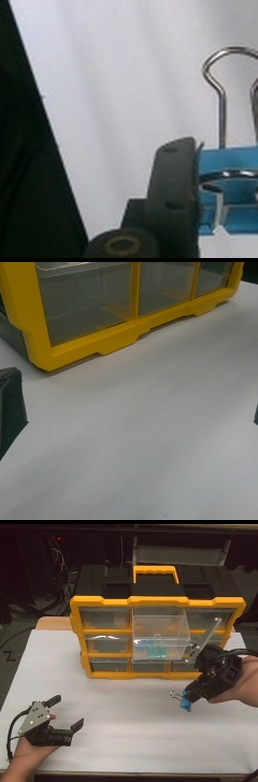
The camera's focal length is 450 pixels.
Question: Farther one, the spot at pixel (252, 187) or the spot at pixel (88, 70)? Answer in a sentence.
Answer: Of the spot at pixel (252, 187) and the spot at pixel (88, 70), the camera is farther from the spot at pixel (88, 70).

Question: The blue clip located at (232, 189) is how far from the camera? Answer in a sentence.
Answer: The distance from the camera to the blue clip located at (232, 189) comes out to 113 millimeters.

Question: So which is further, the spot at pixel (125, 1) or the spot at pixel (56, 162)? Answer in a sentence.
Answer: Out of the spot at pixel (125, 1) and the spot at pixel (56, 162), the one further from the camera is the spot at pixel (56, 162).

